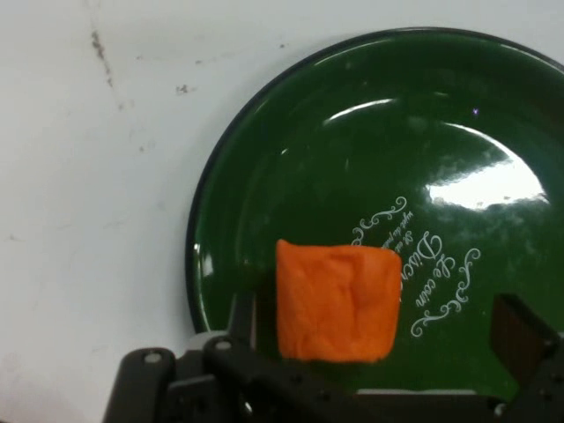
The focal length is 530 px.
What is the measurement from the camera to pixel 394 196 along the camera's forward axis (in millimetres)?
276

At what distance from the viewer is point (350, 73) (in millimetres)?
272

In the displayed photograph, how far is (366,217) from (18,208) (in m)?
0.187

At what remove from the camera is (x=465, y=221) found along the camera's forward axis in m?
0.271

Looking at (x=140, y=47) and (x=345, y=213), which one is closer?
(x=345, y=213)

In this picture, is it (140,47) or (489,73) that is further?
(140,47)

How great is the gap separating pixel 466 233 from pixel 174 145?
0.530 ft

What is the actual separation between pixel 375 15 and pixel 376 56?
0.163ft

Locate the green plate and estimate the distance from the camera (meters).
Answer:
(263, 159), 0.271 meters

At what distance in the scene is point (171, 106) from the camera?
0.988ft

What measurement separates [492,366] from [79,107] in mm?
257

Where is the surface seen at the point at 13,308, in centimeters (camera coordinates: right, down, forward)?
(-14.0, 5.1, 28.0)

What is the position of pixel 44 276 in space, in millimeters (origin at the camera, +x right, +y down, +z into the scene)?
(-125, 34, 283)

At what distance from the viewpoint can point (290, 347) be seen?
22.2cm

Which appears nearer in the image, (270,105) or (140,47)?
(270,105)

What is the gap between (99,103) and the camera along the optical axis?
304 mm

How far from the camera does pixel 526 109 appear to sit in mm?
277

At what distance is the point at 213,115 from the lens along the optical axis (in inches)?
11.75
